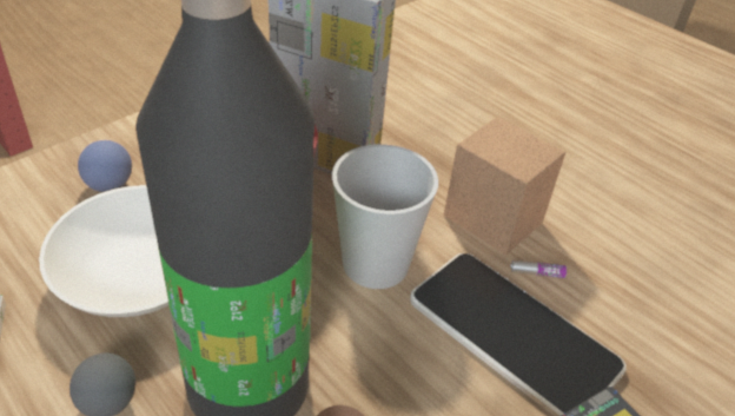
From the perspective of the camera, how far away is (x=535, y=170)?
0.567 m

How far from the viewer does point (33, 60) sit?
1990mm

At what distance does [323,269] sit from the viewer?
0.585 meters

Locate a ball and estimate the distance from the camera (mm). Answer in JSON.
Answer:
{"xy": [105, 165], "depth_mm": 602}

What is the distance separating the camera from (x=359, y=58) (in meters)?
0.574

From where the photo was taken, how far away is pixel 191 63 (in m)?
0.300

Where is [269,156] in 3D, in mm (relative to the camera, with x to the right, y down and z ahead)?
(-45, -24, 317)

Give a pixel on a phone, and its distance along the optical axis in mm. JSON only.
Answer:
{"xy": [517, 335], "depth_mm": 540}

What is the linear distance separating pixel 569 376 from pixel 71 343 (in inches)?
14.45

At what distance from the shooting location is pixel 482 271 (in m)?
0.585

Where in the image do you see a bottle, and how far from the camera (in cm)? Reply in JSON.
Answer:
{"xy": [231, 205], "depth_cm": 32.5}

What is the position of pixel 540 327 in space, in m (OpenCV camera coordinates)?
(0.132, 0.091, 0.547)

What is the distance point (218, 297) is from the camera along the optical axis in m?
0.370

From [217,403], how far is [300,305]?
3.69 inches

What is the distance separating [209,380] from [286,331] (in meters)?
0.062

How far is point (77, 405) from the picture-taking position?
1.480 feet
